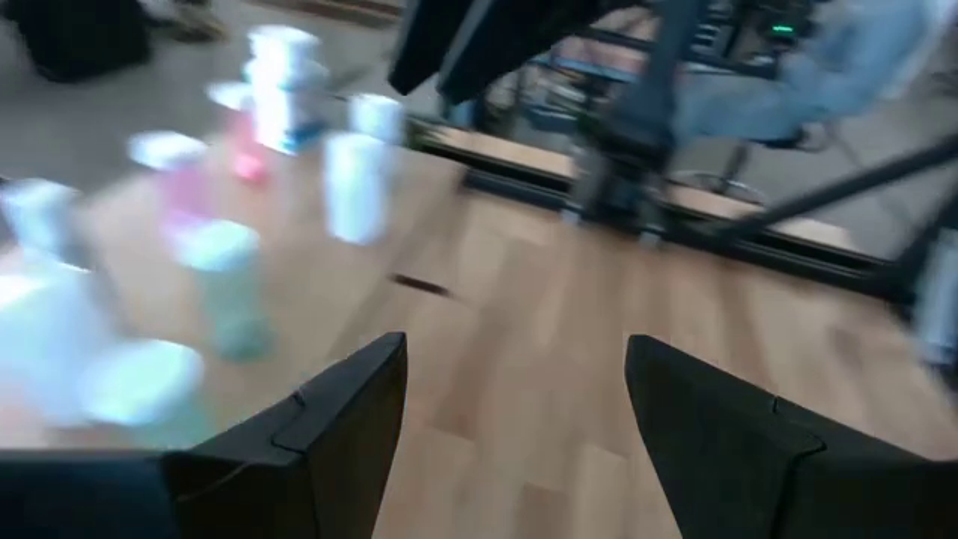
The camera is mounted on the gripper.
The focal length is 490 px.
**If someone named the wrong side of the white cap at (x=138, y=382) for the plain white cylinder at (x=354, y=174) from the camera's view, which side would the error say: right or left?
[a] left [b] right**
[a]

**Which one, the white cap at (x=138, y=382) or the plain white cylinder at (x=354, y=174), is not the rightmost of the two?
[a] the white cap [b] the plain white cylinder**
[a]

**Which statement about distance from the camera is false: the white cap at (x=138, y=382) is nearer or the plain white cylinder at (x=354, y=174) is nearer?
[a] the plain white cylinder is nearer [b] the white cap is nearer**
[a]

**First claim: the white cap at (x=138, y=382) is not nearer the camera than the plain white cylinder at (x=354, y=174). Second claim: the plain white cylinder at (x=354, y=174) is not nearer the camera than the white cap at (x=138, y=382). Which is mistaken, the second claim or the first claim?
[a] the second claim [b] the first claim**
[b]

